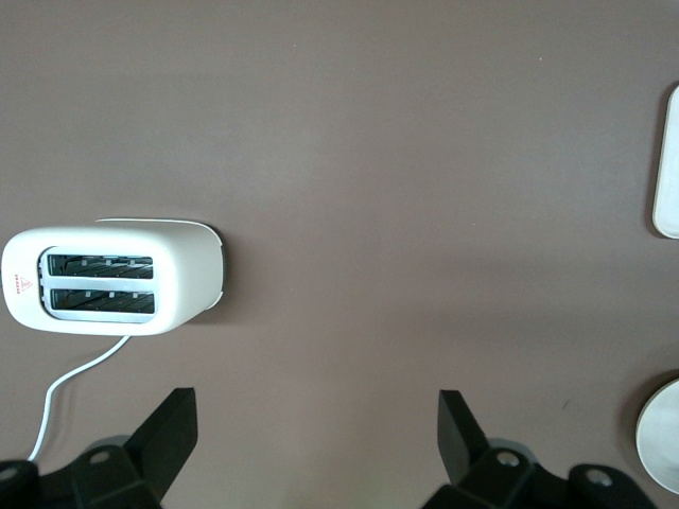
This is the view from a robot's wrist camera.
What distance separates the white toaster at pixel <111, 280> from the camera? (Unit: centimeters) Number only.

49.7

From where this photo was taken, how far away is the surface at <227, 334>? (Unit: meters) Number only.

0.644

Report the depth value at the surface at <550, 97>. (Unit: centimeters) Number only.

57.0

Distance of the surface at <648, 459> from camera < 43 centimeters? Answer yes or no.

No.

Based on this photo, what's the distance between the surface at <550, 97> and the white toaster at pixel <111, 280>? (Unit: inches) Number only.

24.7

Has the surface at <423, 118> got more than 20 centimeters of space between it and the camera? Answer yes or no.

Yes.

